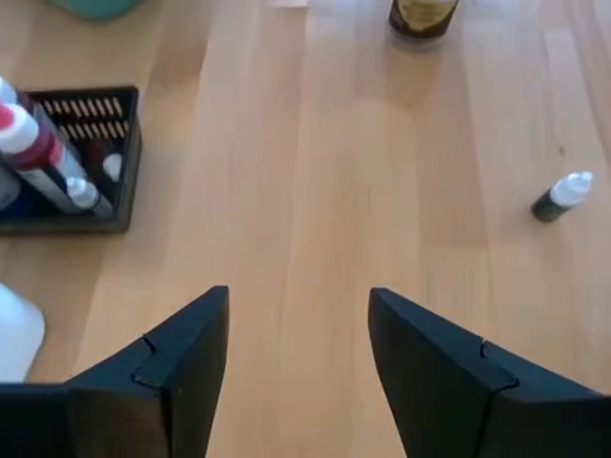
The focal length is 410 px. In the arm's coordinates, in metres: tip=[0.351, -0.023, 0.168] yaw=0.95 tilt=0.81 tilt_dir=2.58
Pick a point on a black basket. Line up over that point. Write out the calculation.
Black basket: at (93, 113)
Spot straight below the gripper: (292, 381)
Gap right in the image ~ -0.152 m
Gap up in the image ~ 0.196 m
Image right, in the arm's axes = (cos(yaw), sin(yaw)) = (cos(0.95), sin(0.95)) = (0.582, 0.813)
Image up, in the arm's axes = (-sin(yaw), cos(yaw)) = (-0.813, 0.582)
Move = gap right * image right + gap up * image up = -0.152 * (0.582, 0.813) + 0.196 * (-0.813, 0.582) = (-0.248, -0.010) m
Goal = tip + move = (0.351, -0.023) + (-0.248, -0.010) = (0.103, -0.033) m
Distance to move = sqrt((-0.248)**2 + (-0.010)**2) = 0.248 m
Lined up already (within 0.02 m)? 0.248 >= 0.02, so no
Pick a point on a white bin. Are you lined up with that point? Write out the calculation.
White bin: at (3, 326)
Spot straight below the gripper: (292, 381)
Gap right in the image ~ -0.171 m
Gap up in the image ~ 0.026 m
Image right, in the arm's axes = (cos(yaw), sin(yaw)) = (cos(0.95), sin(0.95)) = (0.582, 0.813)
Image up, in the arm's axes = (-sin(yaw), cos(yaw)) = (-0.813, 0.582)
Move = gap right * image right + gap up * image up = -0.171 * (0.582, 0.813) + 0.026 * (-0.813, 0.582) = (-0.121, -0.124) m
Goal = tip + move = (0.351, -0.023) + (-0.121, -0.124) = (0.230, -0.147) m
Distance to move = sqrt((-0.121)**2 + (-0.124)**2) = 0.173 m
Lined up (within 0.02 m)? 0.173 >= 0.02, so no
